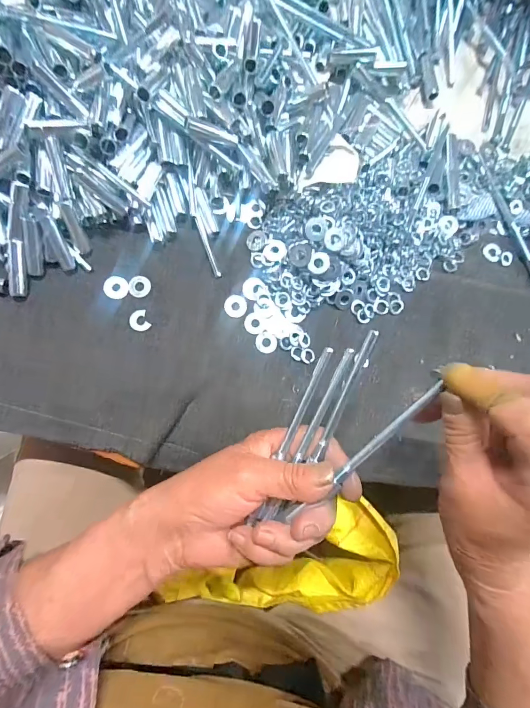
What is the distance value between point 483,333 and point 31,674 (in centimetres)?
42.5

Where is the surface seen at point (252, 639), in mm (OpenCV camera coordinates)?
(-10, 243, 311)

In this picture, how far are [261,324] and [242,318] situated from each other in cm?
1.7

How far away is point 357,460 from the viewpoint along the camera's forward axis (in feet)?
0.728

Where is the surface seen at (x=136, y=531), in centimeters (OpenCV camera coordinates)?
(-8.0, 11.1, 22.7)

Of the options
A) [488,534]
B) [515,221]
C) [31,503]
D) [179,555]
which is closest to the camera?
[488,534]

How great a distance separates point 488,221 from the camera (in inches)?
14.12

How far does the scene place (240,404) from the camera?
299 mm

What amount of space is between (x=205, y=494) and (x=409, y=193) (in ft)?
0.996

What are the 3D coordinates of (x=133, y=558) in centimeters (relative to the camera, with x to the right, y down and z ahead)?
(-8.3, 12.8, 22.9)

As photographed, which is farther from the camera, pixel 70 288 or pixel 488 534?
pixel 70 288

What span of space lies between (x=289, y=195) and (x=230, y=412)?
0.639 feet

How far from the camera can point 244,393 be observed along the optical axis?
301 mm

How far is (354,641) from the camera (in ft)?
1.220

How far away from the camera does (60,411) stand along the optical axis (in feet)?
0.922

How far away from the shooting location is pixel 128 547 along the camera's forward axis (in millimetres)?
228

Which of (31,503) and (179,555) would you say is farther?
(31,503)

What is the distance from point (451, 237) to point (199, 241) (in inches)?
9.32

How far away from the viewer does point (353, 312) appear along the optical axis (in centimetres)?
32.8

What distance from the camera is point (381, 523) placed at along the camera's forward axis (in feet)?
1.223

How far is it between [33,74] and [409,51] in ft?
1.132

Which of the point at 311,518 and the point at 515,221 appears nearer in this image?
the point at 311,518

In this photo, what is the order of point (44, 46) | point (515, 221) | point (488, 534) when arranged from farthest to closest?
point (515, 221)
point (44, 46)
point (488, 534)
